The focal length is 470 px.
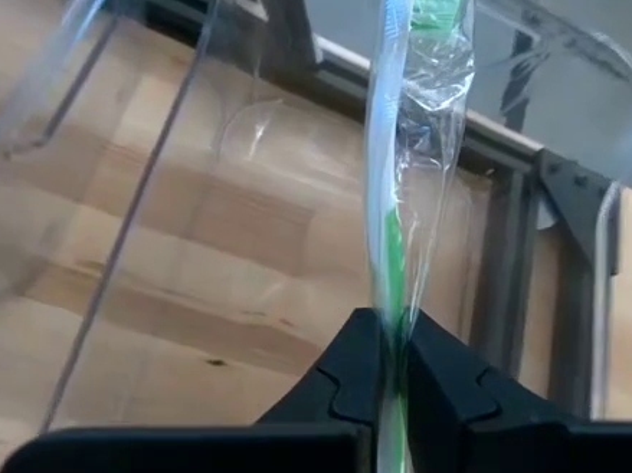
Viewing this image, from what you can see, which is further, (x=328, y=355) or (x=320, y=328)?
(x=320, y=328)

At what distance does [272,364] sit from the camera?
21.4 centimetres

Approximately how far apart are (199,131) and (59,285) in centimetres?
9.3

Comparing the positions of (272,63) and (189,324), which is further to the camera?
(272,63)

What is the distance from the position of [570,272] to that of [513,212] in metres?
0.050

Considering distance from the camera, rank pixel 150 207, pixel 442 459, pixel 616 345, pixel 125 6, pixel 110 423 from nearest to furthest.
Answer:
pixel 442 459, pixel 110 423, pixel 150 207, pixel 125 6, pixel 616 345

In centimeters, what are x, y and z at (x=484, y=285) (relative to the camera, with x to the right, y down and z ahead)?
(9.2, 2.7, 24.9)

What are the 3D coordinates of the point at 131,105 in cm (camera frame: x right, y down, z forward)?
(-8.6, -6.1, 22.6)

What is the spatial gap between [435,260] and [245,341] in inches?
4.25

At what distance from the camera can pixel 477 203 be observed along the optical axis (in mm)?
265

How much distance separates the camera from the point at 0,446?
17.7cm

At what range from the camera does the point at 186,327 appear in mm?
207

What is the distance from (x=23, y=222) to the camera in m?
0.200

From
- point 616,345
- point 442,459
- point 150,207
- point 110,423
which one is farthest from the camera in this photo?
point 616,345

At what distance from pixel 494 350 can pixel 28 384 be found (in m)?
0.205

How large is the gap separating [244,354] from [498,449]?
17.5cm

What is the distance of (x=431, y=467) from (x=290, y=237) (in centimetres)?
16.8

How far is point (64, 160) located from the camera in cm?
21.1

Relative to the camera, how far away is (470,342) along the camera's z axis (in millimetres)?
241

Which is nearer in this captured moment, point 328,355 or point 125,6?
point 328,355

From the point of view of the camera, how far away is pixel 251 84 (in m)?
0.247

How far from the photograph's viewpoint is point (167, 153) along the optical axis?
225mm

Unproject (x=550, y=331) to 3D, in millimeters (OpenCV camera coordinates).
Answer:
(133, 54, 255)
